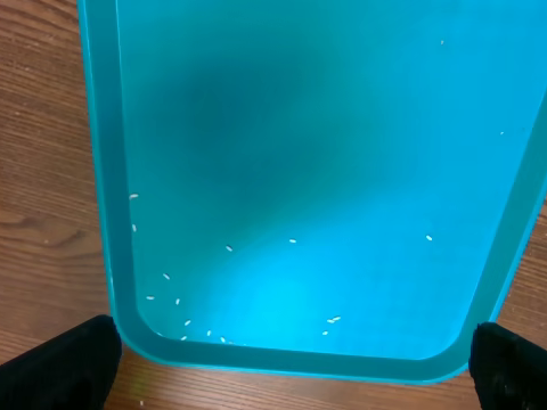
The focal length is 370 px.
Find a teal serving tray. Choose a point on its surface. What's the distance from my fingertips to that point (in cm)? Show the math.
Where the fingertips would meet: at (292, 336), depth ≈ 9.5 cm
Teal serving tray: at (332, 134), depth ≈ 24.7 cm
Ahead = object depth − fingertip depth = 24.7 − 9.5 = 15.2 cm
Right of the fingertips ≈ 2.5 cm
Down from the fingertips ≈ -8.1 cm
Distance = √(ahead² + right² + down²) = √(15.2² + 2.5² + (-8.1)²) = 17.4 cm
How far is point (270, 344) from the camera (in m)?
0.32
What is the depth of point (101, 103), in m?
0.23
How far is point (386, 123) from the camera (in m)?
0.24
